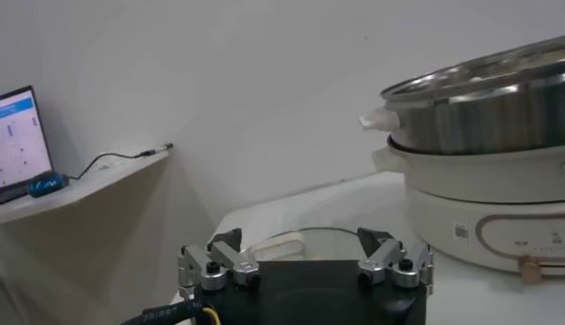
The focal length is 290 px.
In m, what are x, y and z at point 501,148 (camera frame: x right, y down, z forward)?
(0.200, -0.015, 0.265)

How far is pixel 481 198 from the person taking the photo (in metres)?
0.29

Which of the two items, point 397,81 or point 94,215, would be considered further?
point 94,215

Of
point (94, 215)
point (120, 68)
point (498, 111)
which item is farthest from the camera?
point (94, 215)

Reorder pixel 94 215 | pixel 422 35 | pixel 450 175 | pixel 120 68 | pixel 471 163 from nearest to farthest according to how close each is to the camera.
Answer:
pixel 471 163, pixel 450 175, pixel 422 35, pixel 120 68, pixel 94 215

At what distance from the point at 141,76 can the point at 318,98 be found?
456mm

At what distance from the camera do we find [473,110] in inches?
10.61

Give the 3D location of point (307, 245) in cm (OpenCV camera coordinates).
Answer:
(3.9, 13.9, 50.5)

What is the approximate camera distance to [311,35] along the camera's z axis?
0.67m

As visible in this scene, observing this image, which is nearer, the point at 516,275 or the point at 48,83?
the point at 516,275

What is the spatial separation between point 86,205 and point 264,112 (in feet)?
2.03

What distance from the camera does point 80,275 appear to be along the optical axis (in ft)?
3.11

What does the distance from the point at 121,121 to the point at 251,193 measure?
0.40m

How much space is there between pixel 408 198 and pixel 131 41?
28.85 inches

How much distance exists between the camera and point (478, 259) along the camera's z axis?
31.8cm

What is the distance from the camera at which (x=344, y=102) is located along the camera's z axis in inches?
27.61

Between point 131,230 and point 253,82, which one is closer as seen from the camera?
point 253,82

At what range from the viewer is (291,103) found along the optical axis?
2.351 ft

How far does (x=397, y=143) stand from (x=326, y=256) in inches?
8.11

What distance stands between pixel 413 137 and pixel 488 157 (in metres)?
0.08

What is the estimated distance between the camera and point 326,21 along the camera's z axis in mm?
656

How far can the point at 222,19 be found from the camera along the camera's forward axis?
2.232ft

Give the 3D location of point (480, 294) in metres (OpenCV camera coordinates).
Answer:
(0.207, 0.136, 0.303)
